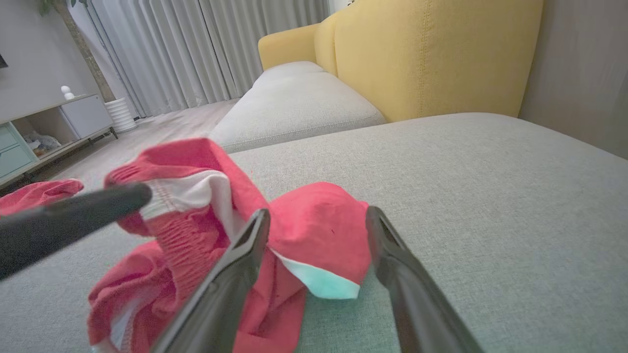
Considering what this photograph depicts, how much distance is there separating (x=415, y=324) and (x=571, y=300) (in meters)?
0.181

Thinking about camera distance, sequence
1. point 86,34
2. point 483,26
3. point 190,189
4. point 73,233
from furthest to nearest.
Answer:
point 86,34
point 483,26
point 190,189
point 73,233

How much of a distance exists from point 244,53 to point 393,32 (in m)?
3.336

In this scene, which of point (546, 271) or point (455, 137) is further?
point (455, 137)

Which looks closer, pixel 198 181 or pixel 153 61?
pixel 198 181

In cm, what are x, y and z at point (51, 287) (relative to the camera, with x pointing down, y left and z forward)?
(9.5, 27.0, 23.3)

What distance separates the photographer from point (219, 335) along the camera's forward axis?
0.063 m

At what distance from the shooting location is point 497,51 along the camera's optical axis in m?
0.537

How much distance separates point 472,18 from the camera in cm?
50.0

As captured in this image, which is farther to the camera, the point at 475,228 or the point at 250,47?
the point at 250,47

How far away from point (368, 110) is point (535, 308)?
0.643 m

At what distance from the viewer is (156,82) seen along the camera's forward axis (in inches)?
133.01

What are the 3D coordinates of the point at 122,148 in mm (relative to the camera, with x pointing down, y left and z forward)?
(-447, 1816, 2243)

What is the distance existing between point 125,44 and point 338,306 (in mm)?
4422

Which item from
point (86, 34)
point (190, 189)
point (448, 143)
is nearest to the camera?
point (190, 189)

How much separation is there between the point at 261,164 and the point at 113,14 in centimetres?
423.9

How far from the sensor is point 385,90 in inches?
29.57

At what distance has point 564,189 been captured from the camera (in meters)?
0.237

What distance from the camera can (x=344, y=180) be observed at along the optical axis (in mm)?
302

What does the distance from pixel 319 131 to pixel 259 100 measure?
0.400 metres

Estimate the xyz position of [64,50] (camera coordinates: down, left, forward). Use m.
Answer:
(-1.600, 2.756, 2.479)

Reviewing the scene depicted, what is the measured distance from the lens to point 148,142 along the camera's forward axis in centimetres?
225.8

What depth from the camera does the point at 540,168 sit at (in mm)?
272
